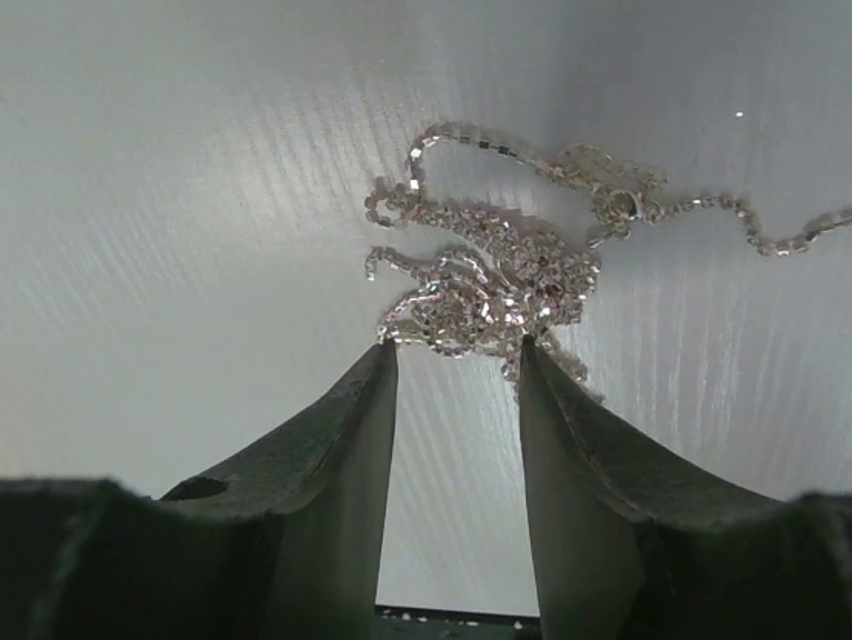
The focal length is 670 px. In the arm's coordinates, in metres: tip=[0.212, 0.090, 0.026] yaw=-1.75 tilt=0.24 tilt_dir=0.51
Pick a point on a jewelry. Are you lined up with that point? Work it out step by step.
Jewelry: pixel (479, 305)
Spot straight below the gripper: (468, 300)
Gap right in the picture ≈ 0.003 m
Gap up in the picture ≈ 0.000 m
Picture right, in the arm's axes = (cos(yaw), sin(yaw)) = (cos(-1.75), sin(-1.75)) = (-0.178, -0.984)
Picture up, in the arm's axes = (-sin(yaw), cos(yaw)) = (0.984, -0.178)
Move = gap right × picture right + gap up × picture up = 0.003 × (-0.178, -0.984) + 0.000 × (0.984, -0.178) = (-0.001, -0.003) m
Target = tip + move = (0.212, 0.090) + (-0.001, -0.003) = (0.211, 0.087) m
Length of the move = √((-0.001)² + (-0.003)²) = 0.003 m
Lined up (within 0.02 m)? 0.003 < 0.02, so yes
